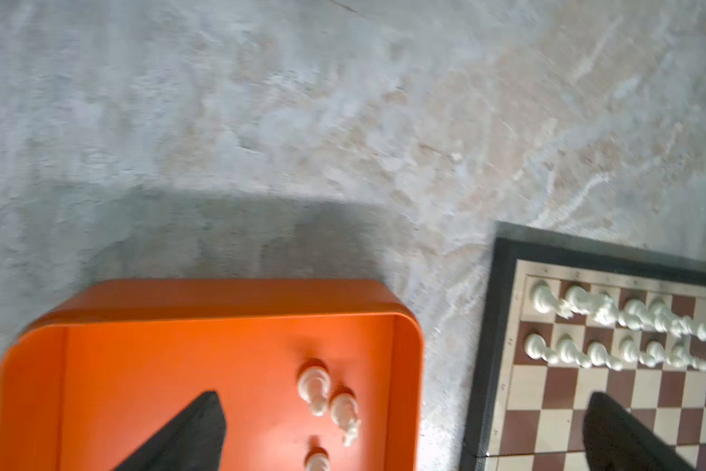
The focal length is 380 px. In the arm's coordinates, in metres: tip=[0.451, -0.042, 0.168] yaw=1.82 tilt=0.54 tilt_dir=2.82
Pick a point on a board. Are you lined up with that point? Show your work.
Board: pixel (523, 467)
Where the gripper would land: (325, 277)
Offset right in the image ~ 0.145 m
Offset up in the image ~ -0.145 m
Image right, in the arm's axes = (cos(yaw), sin(yaw)) = (cos(1.82), sin(1.82)) = (-0.247, 0.969)
Image up, in the arm's axes = (-sin(yaw), cos(yaw)) = (-0.969, -0.247)
Move = offset right * image right + offset up * image up = 0.145 * (-0.247, 0.969) + (-0.145) * (-0.969, -0.247) = (0.105, 0.176) m
Target = tip + move = (0.451, -0.042) + (0.105, 0.176) = (0.556, 0.134) m
Length of the move = sqrt(0.105**2 + 0.176**2) = 0.205 m
Lined up (within 0.02 m)? 0.205 >= 0.02, so no
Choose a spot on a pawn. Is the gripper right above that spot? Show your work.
Pawn: pixel (535, 346)
Where the gripper would land: (325, 277)
Offset right in the image ~ 0.147 m
Offset up in the image ~ -0.057 m
Image right, in the arm's axes = (cos(yaw), sin(yaw)) = (cos(1.82), sin(1.82)) = (-0.247, 0.969)
Image up, in the arm's axes = (-sin(yaw), cos(yaw)) = (-0.969, -0.247)
Move = offset right * image right + offset up * image up = 0.147 * (-0.247, 0.969) + (-0.057) * (-0.969, -0.247) = (0.019, 0.157) m
Target = tip + move = (0.451, -0.042) + (0.019, 0.157) = (0.470, 0.115) m
Length of the move = sqrt(0.019**2 + 0.157**2) = 0.158 m
Lined up (within 0.02 m)? 0.158 >= 0.02, so no
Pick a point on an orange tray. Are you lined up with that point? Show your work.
Orange tray: pixel (115, 360)
Where the gripper would land: (325, 277)
Offset right in the image ~ -0.114 m
Offset up in the image ~ -0.036 m
Image right, in the arm's axes = (cos(yaw), sin(yaw)) = (cos(1.82), sin(1.82)) = (-0.247, 0.969)
Image up, in the arm's axes = (-sin(yaw), cos(yaw)) = (-0.969, -0.247)
Move = offset right * image right + offset up * image up = -0.114 * (-0.247, 0.969) + (-0.036) * (-0.969, -0.247) = (0.063, -0.102) m
Target = tip + move = (0.451, -0.042) + (0.063, -0.102) = (0.514, -0.144) m
Length of the move = sqrt(0.063**2 + (-0.102)**2) = 0.120 m
Lined up (within 0.02 m)? 0.120 >= 0.02, so no
